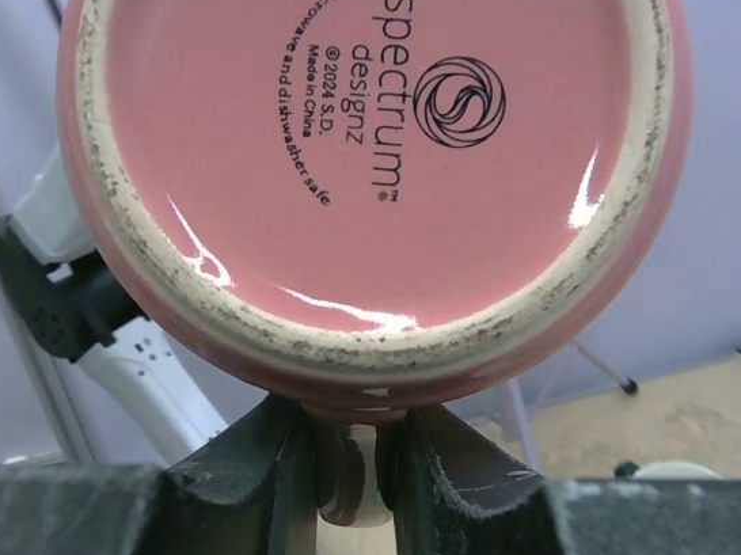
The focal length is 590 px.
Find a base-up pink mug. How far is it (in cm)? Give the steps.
Location: (376, 139)
Endpoints: (73, 193), (672, 193)
Size in pixels = 672 − 73 = 599 px
Actual size ≈ 8.4 cm
Depth = focal length × actual size ÷ size in pixels = 590 × 8.4 ÷ 599 = 8.3 cm
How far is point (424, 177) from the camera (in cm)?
8.4
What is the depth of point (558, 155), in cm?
8.3
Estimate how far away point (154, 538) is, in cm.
3.4
